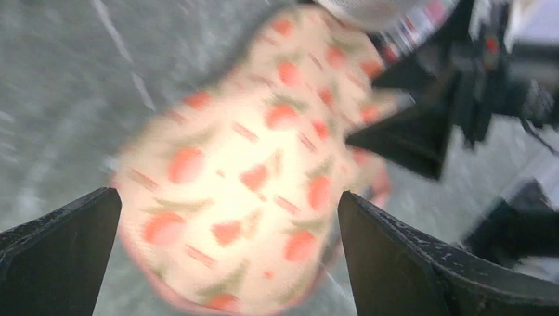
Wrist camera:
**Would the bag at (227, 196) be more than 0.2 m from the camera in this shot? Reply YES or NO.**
YES

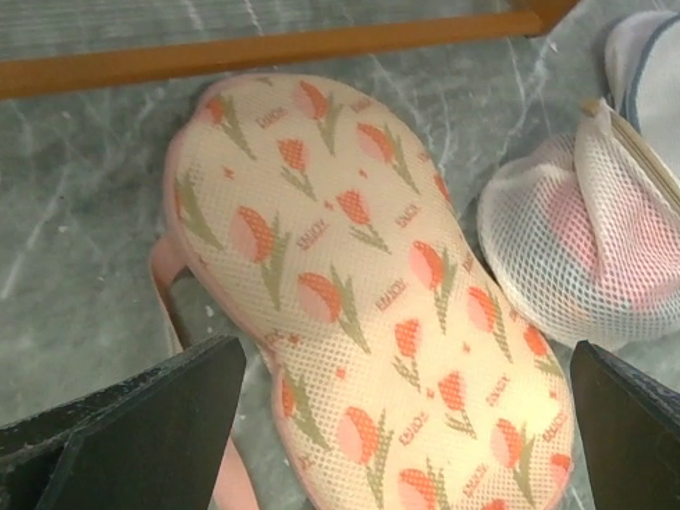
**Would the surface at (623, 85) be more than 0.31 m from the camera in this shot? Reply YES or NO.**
YES

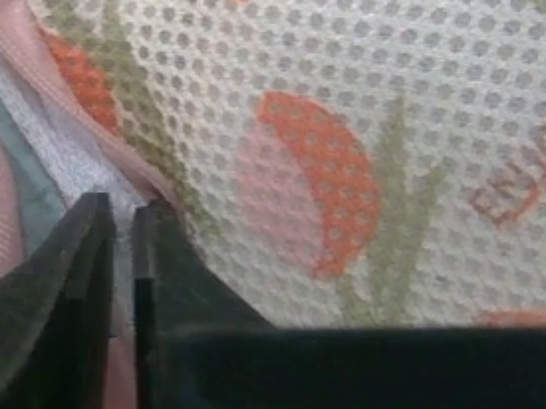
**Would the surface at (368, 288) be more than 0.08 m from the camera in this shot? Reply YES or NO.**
YES

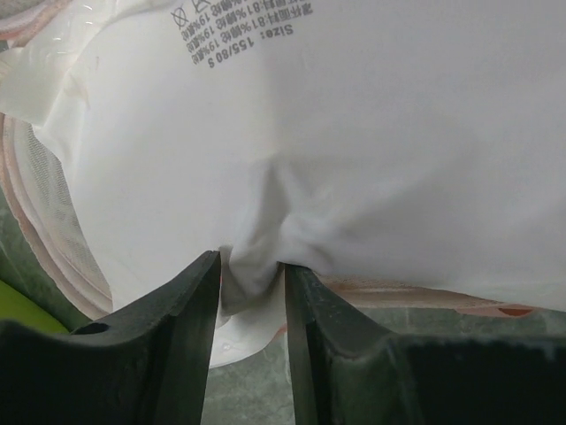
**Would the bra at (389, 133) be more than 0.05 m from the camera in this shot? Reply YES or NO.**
YES

